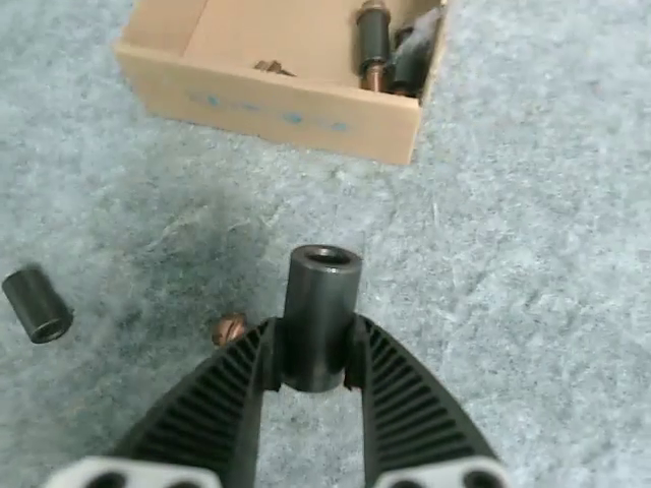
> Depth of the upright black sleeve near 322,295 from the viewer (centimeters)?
About 12.0 cm
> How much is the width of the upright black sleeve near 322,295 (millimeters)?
About 19 mm
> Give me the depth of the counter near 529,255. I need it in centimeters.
About 22.5 cm
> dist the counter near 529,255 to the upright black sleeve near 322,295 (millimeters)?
About 144 mm
